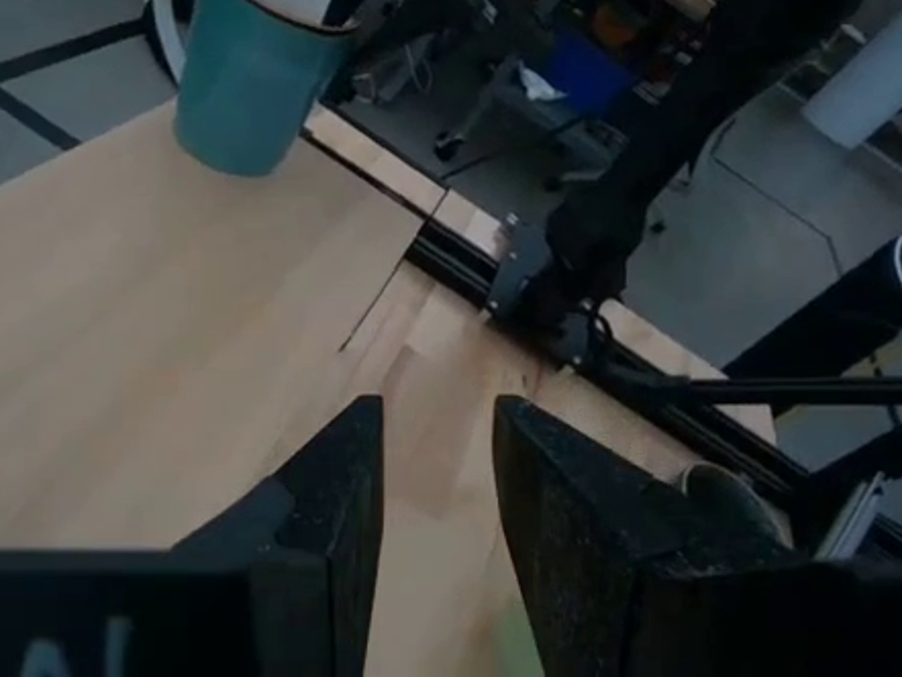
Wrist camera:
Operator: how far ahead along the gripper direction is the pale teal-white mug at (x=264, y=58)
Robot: Still 11.9 inches.
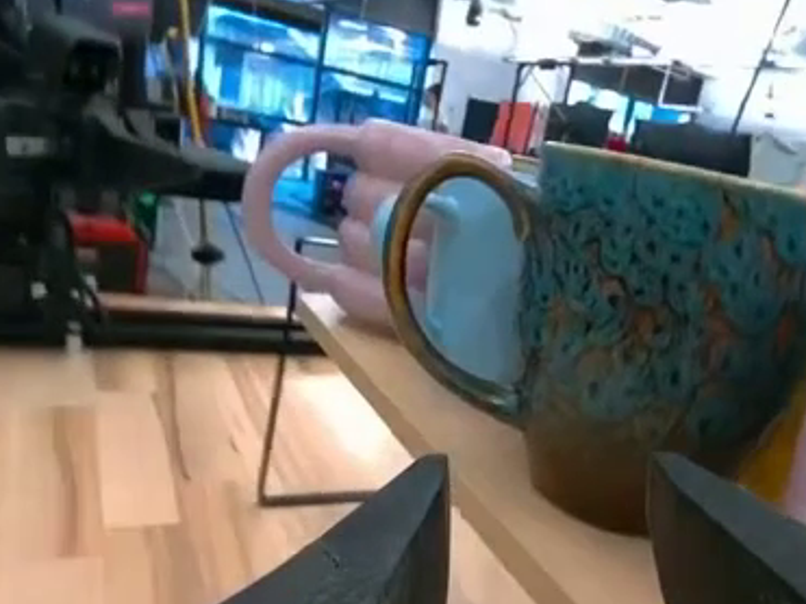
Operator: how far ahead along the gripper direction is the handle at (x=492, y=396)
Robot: Still 5.0 inches.
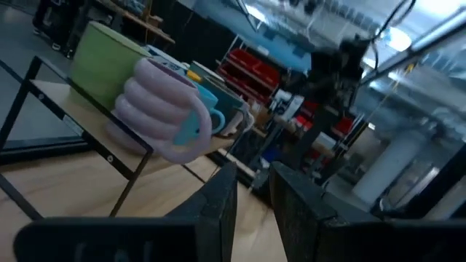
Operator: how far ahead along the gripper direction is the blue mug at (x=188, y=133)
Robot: Still 10.6 inches.
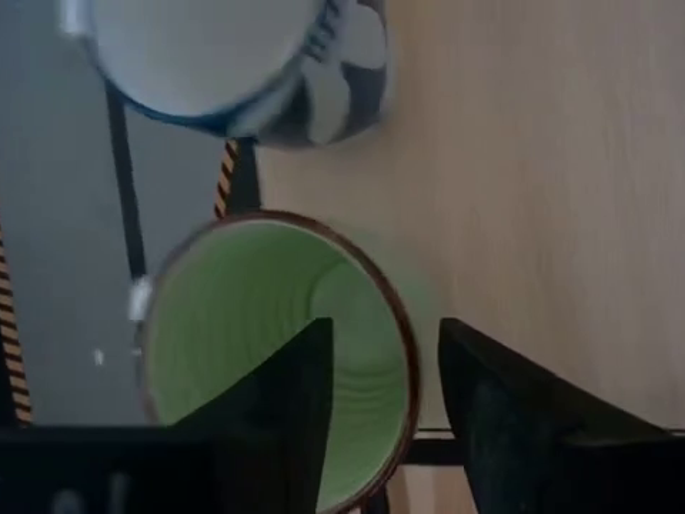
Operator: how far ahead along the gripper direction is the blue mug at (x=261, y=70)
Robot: Still 1.2 inches.
